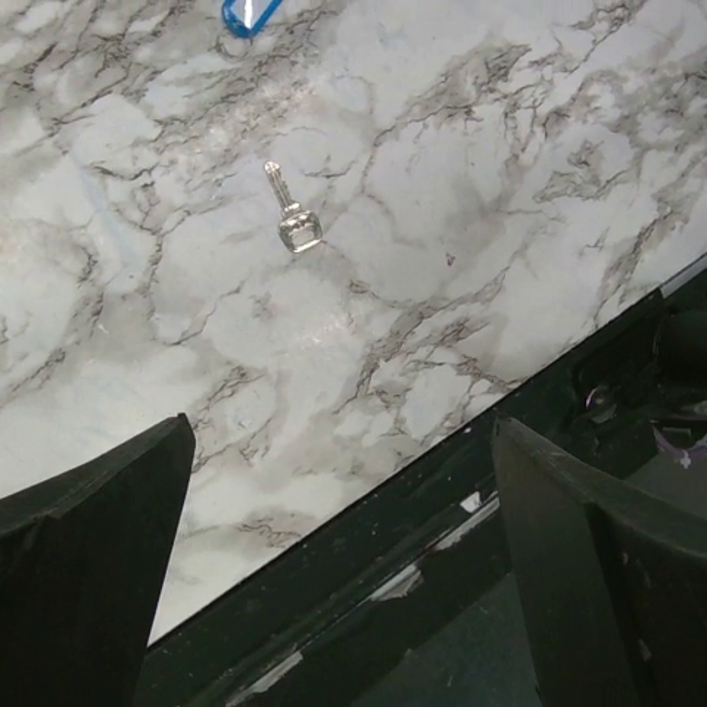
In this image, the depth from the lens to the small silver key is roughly 341mm.
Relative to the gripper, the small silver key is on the left.
